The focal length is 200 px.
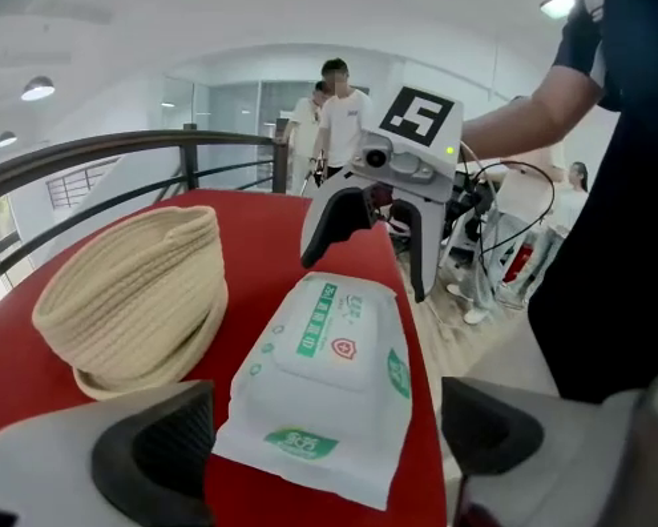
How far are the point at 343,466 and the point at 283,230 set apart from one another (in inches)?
18.47

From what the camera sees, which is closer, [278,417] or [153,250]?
[278,417]

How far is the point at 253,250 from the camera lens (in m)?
0.391

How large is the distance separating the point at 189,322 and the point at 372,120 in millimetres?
261

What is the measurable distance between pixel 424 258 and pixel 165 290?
0.229m

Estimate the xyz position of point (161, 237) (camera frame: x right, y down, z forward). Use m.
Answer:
(-0.231, -0.040, 0.231)

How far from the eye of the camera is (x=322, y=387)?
0.109 m

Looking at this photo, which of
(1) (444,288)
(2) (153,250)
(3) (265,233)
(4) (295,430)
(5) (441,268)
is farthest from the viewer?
(5) (441,268)

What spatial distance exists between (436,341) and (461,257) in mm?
1708

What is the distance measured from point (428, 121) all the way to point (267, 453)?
26.7 centimetres

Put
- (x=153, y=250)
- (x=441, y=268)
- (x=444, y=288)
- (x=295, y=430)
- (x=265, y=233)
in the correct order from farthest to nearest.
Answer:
(x=441, y=268) > (x=444, y=288) > (x=265, y=233) > (x=153, y=250) > (x=295, y=430)

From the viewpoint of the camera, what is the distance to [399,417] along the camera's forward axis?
0.110 meters

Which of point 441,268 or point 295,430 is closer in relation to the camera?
point 295,430

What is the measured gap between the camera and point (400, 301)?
30.4 cm

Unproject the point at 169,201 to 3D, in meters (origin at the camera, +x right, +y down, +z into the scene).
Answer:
(-0.611, -0.248, 0.645)

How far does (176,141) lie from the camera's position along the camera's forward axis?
0.779 m

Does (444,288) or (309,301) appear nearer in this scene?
(309,301)

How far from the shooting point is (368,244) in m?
0.483

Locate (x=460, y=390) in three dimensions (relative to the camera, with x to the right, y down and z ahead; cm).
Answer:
(7.1, 6.8, 8.3)

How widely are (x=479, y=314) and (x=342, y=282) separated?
1829 mm

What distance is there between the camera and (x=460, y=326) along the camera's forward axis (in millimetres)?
1387

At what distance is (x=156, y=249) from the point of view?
138 mm

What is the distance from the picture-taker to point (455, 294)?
1699 millimetres
